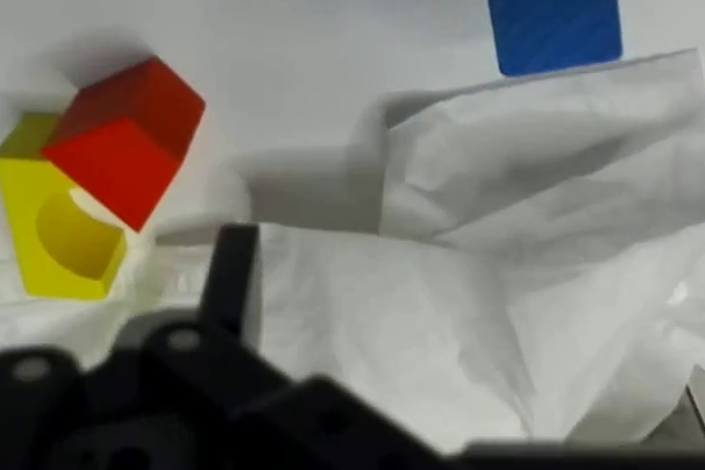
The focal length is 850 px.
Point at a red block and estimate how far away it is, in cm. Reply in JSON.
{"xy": [130, 134], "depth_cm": 24.9}
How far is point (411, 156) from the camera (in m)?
0.281
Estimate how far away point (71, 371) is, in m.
0.107
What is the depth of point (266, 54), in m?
0.274
